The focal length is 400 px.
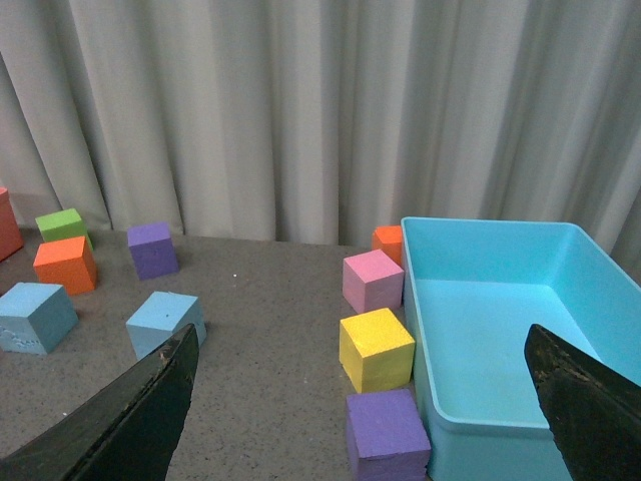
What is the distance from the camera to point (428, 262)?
1.934 ft

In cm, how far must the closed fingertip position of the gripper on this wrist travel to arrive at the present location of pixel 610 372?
5.5

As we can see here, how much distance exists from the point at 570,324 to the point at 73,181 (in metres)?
0.798

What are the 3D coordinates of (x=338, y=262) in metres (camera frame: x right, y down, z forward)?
(0.028, 0.027, 0.650)

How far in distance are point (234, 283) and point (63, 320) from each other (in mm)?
223

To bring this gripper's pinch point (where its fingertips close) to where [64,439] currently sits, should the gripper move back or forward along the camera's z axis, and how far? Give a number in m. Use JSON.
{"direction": "back", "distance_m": 0.037}

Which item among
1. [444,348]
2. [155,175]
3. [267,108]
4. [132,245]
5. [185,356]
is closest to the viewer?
[185,356]

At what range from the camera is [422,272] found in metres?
0.599

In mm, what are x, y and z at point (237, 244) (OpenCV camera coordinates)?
(-146, -2, 700)

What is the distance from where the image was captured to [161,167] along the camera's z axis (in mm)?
659

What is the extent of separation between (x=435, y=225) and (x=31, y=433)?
52.2cm

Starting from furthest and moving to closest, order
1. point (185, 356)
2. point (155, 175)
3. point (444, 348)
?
point (155, 175)
point (444, 348)
point (185, 356)

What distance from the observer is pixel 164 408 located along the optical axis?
0.269 ft

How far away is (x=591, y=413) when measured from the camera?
7.8 cm

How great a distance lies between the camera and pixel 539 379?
0.309 feet

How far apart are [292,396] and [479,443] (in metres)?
0.197

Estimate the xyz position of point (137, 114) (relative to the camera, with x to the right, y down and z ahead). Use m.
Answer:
(-0.278, -0.198, 0.601)

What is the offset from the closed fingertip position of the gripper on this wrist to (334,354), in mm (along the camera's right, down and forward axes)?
(7, 106, 372)

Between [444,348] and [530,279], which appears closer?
[444,348]

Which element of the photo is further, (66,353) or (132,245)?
(132,245)

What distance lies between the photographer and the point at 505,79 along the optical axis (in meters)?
0.543

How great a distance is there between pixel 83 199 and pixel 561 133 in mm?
803

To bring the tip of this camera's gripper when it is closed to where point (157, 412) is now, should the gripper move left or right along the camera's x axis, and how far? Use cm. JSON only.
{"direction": "left", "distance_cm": 4.1}

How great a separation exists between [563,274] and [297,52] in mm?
483

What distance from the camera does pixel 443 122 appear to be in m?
0.648

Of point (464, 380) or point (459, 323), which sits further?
point (459, 323)

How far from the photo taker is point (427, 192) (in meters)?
0.711
